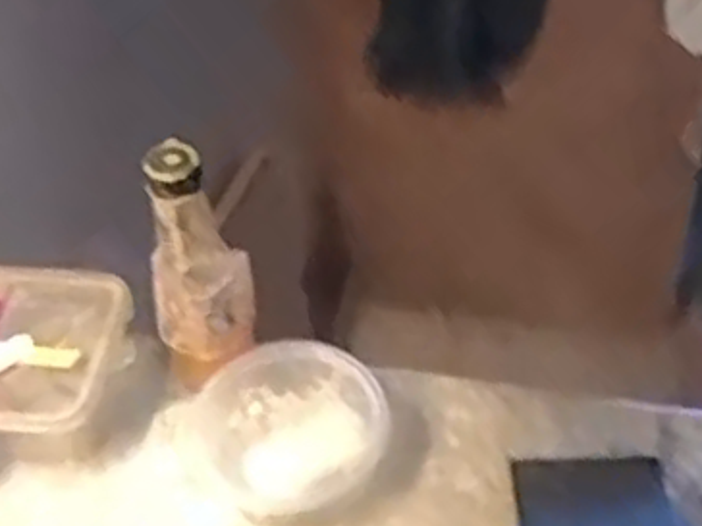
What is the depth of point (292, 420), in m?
0.734
